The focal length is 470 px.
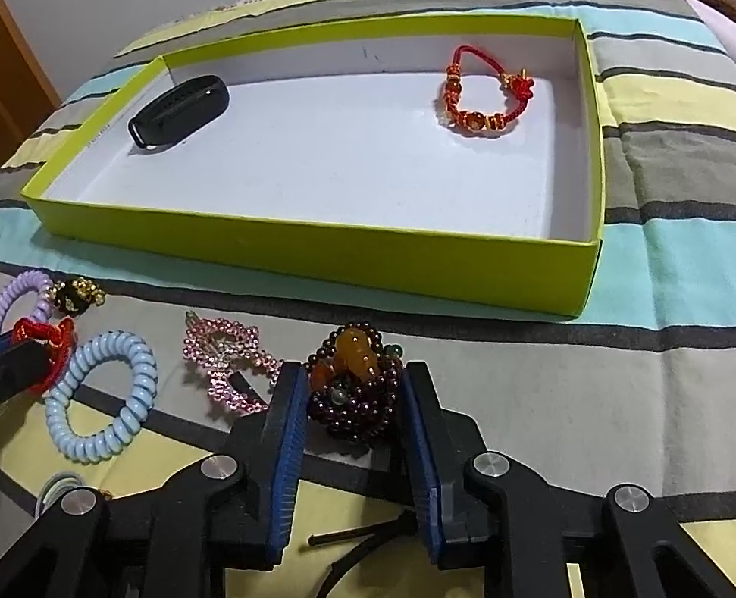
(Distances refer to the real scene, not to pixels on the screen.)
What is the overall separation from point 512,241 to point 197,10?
1.313 metres

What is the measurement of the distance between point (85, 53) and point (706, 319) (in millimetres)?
1491

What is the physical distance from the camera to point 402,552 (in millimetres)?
106

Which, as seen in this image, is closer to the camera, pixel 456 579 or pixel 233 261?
pixel 456 579

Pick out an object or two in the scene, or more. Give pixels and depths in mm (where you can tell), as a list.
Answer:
- lime-green tray (323, 248): 143 mm
- black fitness band (180, 112)
- light-blue coil tie (103, 396)
- pink rhinestone clip (228, 366): 150 mm
- red-and-gold bracelet (486, 97)

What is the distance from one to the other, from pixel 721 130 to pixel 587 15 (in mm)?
137

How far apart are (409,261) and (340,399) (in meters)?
0.044

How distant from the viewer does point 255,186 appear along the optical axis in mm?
202

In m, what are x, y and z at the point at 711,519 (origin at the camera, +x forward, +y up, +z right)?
(0.087, -0.060, 0.090)

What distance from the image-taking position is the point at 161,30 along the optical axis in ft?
1.409

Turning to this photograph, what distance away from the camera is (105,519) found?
6.6cm

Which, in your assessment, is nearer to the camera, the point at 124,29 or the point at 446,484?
the point at 446,484

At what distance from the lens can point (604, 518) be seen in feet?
0.226

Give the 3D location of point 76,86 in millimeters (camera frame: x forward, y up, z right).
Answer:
(1110, 631, -889)

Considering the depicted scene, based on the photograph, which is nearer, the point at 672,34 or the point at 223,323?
the point at 223,323

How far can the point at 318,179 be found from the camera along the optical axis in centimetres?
19.5

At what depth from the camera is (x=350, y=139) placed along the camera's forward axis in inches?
8.15

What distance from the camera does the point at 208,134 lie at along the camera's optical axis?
0.241 metres
